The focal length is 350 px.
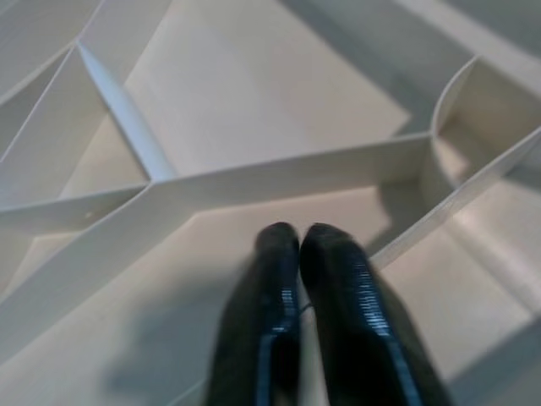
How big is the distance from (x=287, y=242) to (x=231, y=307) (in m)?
0.020

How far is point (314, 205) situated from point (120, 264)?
0.087 metres

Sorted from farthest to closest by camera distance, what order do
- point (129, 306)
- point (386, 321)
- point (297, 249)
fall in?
point (129, 306) → point (297, 249) → point (386, 321)

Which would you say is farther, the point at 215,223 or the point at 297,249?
the point at 215,223

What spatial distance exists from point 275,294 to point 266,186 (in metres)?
0.081

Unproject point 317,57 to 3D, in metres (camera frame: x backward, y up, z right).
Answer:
(-0.168, 0.071, 0.022)

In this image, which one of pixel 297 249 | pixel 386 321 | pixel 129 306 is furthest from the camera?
pixel 129 306

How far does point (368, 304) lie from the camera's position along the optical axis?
6.2 centimetres

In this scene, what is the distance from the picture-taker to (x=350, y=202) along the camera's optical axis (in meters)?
0.132

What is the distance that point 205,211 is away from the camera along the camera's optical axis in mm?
144

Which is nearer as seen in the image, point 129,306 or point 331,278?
point 331,278

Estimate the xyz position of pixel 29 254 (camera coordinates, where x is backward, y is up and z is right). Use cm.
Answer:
(-17.7, -2.7, -12.7)

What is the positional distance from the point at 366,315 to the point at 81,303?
0.139 meters

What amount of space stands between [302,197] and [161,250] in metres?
0.063

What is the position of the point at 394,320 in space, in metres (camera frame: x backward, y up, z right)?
(-0.060, -0.021, 0.021)

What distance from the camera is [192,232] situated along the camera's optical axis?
146mm

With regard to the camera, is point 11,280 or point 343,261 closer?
point 343,261

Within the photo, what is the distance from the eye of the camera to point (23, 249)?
17.6cm

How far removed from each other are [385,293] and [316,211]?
7.7 cm

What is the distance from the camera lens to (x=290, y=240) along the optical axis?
8.3 cm

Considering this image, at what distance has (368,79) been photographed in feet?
0.505

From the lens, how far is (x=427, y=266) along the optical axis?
116mm

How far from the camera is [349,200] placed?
13.2 centimetres
